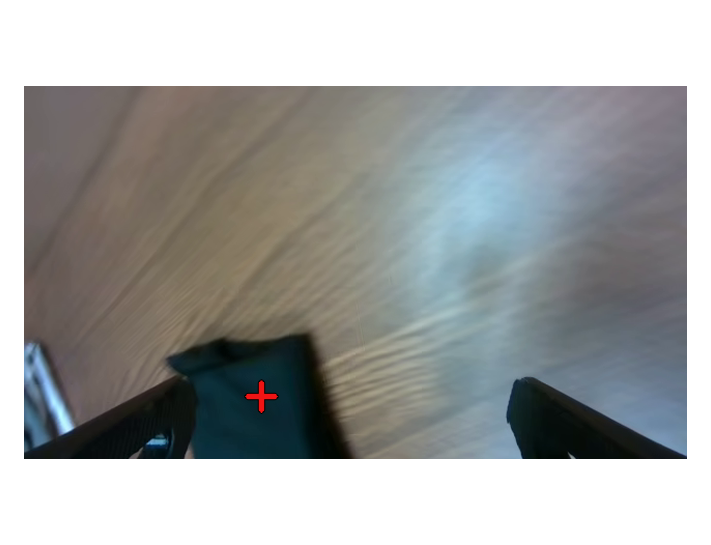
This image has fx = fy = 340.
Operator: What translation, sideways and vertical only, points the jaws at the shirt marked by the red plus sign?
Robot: left 8cm, down 16cm
